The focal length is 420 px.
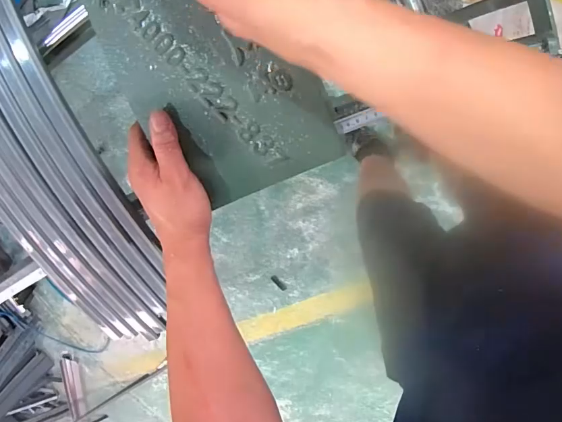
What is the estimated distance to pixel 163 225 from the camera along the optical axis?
380mm

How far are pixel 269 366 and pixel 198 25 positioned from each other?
61.04 inches

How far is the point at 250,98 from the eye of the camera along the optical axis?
35.4 cm

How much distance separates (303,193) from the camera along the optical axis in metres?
1.295

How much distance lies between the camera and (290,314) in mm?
1510

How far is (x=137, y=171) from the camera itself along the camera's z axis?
1.228 feet

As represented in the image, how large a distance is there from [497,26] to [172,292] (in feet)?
3.146

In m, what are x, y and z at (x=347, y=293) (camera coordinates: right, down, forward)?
(0.248, 0.311, 1.530)

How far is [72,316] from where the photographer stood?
1651 millimetres

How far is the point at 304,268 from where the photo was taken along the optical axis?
55.65 inches

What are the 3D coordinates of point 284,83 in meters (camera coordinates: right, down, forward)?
(-0.001, -0.108, 0.347)

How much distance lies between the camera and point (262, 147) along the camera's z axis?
14.66 inches

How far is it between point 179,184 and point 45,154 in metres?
0.204

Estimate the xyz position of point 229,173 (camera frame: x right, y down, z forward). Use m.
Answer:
(-0.049, -0.035, 0.388)

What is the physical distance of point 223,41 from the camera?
331mm
